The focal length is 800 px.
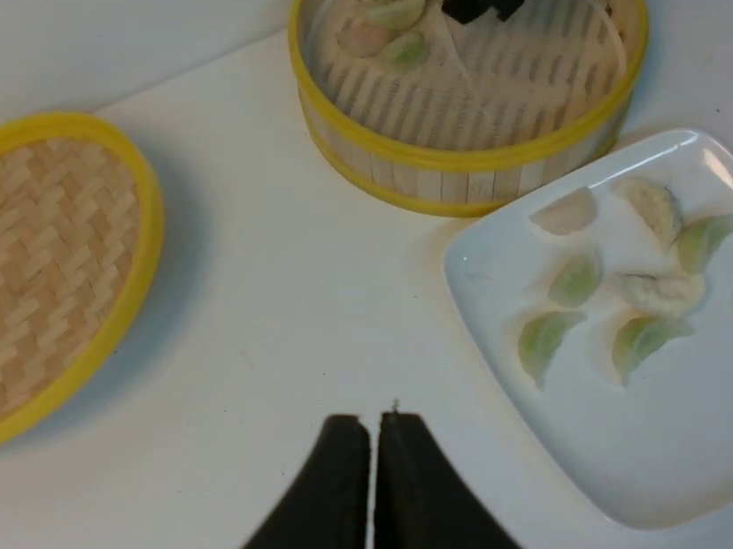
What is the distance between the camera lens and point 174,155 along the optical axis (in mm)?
622

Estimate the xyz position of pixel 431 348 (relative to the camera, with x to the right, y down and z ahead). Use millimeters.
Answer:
(43, 50, 532)

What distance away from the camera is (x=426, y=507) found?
87mm

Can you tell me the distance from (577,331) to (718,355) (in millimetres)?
86

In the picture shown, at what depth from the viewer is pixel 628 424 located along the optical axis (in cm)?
48.8

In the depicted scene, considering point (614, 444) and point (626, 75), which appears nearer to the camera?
point (614, 444)

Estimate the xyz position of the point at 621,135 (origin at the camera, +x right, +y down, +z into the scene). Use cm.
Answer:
(19.1, -10.4, 60.3)

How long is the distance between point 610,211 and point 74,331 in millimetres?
365

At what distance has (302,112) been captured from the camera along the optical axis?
61.9 cm

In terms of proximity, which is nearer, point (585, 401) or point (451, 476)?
point (451, 476)

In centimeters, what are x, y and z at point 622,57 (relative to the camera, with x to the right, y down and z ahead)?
(18.4, -15.6, 57.8)

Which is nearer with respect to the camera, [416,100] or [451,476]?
[451,476]

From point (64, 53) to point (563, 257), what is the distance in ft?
1.286

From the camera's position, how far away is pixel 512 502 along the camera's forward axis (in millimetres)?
480

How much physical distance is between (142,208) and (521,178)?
252 millimetres

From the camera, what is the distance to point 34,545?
0.492 metres

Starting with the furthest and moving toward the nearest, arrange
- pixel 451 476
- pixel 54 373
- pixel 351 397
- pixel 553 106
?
pixel 553 106, pixel 351 397, pixel 54 373, pixel 451 476

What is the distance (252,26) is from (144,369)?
0.986 feet

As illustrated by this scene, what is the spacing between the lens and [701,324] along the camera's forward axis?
516 millimetres

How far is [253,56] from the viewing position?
665mm

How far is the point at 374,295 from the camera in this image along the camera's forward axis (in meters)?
0.553

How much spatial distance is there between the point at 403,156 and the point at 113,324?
0.213 meters

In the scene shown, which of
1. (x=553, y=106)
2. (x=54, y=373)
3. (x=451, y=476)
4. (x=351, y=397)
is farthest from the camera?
(x=553, y=106)
